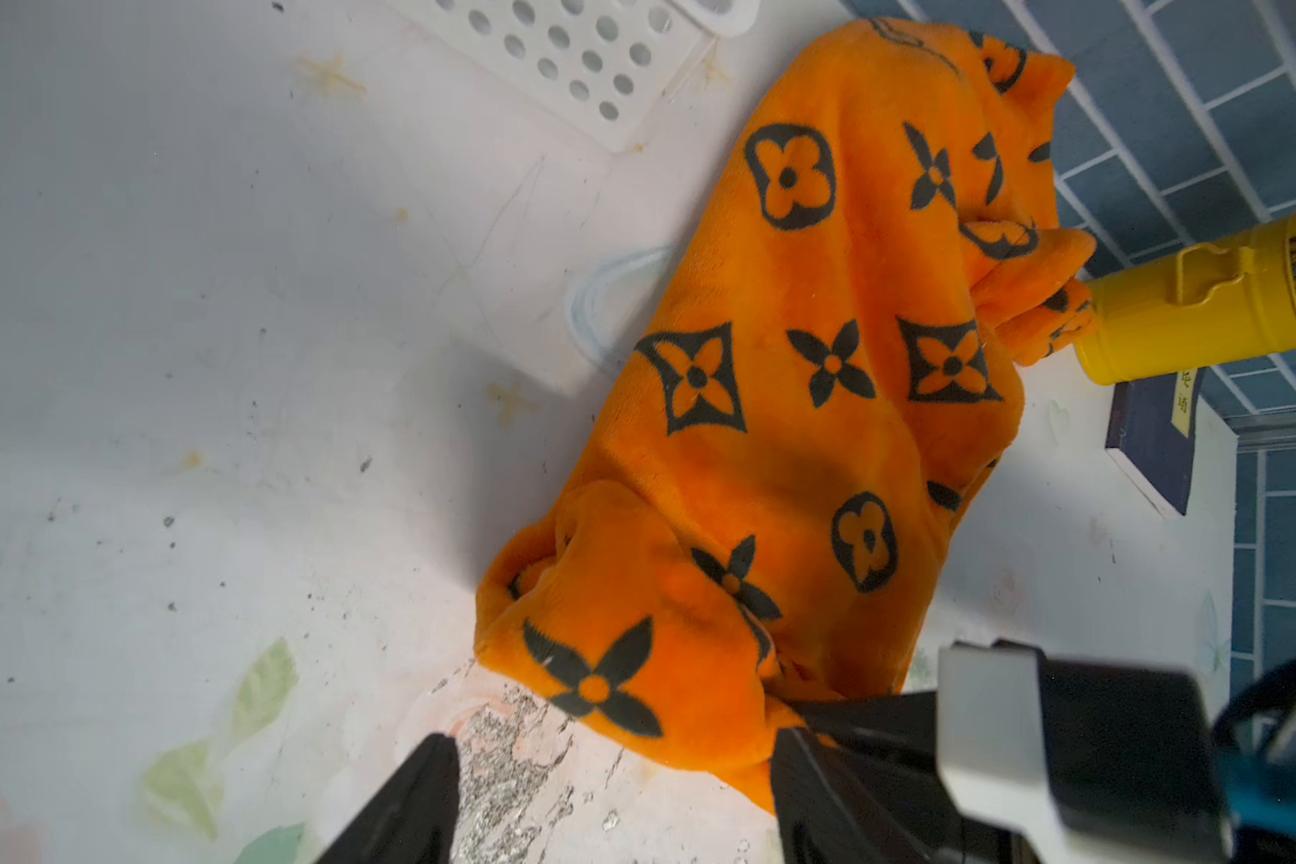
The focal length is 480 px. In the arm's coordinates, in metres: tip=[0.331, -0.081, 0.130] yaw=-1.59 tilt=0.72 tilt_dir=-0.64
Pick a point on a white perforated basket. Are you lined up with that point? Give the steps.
White perforated basket: pixel (597, 58)
Where the gripper would land, going straight down: (532, 642)
Gap right in the picture ≈ 0.027 m
Gap up in the picture ≈ 0.208 m
Picture right, in the arm's axes = (cos(yaw), sin(yaw)) = (cos(-1.59), sin(-1.59)) = (-0.019, -1.000)
Picture up, in the arm's axes = (-sin(yaw), cos(yaw)) = (1.000, -0.019)
Move = gap right × picture right + gap up × picture up = 0.027 × (-0.019, -1.000) + 0.208 × (1.000, -0.019) = (0.207, -0.031) m
Goal = tip + move = (0.331, -0.081) + (0.207, -0.031) = (0.538, -0.112) m
Distance to move = √(0.207² + (-0.031)²) = 0.209 m
Lined up (within 0.02 m)? 0.209 ≥ 0.02, so no
